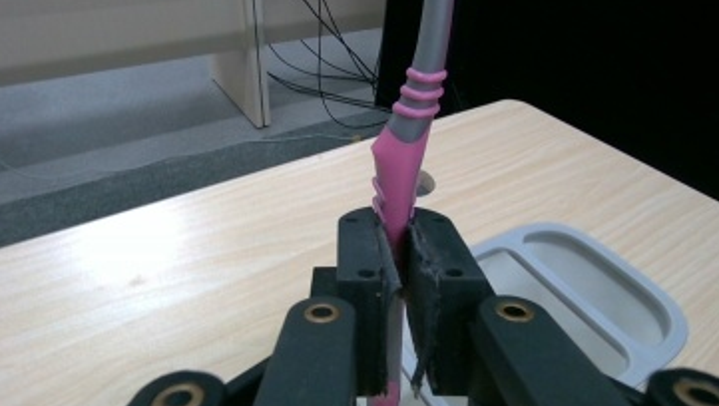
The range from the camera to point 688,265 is 36.3 cm.
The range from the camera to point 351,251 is 8.7 cm.
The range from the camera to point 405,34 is 157.1 cm.
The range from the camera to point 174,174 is 145.5 cm.
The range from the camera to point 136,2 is 125.0 cm.
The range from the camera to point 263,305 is 29.8 cm.
